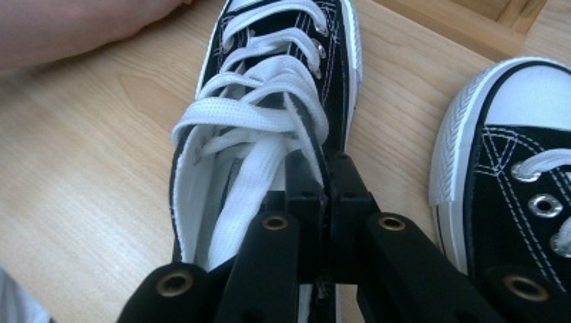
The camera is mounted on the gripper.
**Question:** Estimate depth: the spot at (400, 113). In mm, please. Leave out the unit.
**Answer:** 196

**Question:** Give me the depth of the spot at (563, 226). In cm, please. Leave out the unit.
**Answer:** 11

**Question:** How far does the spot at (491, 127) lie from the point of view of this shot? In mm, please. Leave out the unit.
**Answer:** 146

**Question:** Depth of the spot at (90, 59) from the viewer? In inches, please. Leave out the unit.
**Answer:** 9

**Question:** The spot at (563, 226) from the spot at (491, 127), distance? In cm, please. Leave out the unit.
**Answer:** 5

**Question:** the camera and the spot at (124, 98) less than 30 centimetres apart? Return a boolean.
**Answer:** true

